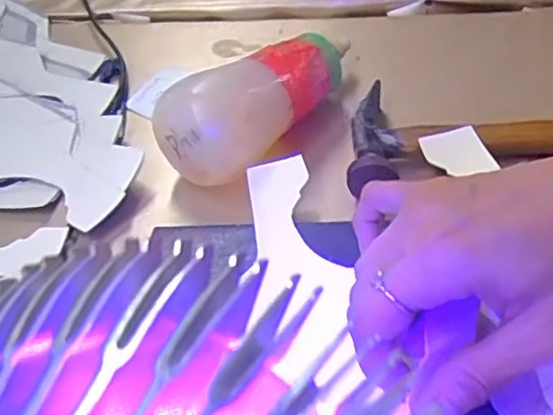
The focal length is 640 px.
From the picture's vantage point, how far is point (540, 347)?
0.23 metres

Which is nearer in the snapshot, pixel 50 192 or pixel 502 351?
pixel 502 351

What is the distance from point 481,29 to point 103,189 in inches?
12.21

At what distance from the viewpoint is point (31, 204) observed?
1.310 ft

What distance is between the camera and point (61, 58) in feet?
1.62

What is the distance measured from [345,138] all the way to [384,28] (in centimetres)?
13.2

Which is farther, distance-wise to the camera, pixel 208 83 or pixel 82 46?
pixel 82 46

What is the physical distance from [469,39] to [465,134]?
139 mm

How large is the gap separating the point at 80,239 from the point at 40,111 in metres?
0.12

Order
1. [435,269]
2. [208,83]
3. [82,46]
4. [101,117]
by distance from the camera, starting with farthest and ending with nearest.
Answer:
[82,46], [101,117], [208,83], [435,269]

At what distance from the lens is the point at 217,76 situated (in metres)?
0.38

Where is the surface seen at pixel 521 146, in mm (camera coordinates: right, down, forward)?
(147, -37, 378)

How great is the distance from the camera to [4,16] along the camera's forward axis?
1.683 ft

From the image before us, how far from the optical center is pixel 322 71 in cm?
40.8

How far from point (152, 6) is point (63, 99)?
135mm

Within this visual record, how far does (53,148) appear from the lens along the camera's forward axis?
420 millimetres

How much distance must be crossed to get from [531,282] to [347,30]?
12.77 inches

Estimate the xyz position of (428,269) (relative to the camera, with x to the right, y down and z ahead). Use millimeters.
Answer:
(55, 22, 229)

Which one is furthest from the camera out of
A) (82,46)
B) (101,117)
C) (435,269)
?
(82,46)

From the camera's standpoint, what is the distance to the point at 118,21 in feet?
1.75

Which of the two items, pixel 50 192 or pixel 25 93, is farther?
pixel 25 93

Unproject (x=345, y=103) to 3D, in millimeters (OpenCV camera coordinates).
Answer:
(49, -74, 447)

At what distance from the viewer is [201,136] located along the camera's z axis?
1.183 ft
